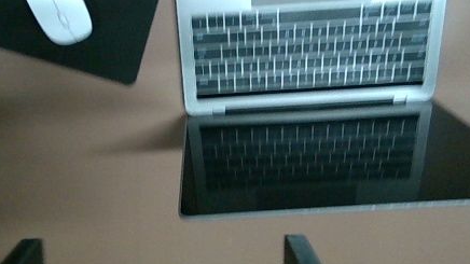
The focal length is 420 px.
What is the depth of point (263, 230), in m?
0.575
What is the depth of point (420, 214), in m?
0.564
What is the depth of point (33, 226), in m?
0.576
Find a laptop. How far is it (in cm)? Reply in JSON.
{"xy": [309, 14], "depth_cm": 47.0}
